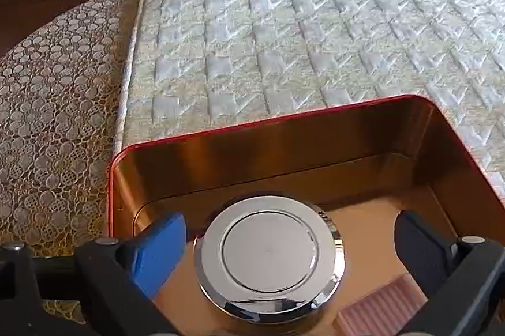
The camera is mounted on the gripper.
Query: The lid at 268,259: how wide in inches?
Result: 2.9 in
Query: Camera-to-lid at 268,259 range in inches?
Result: 7.9 in
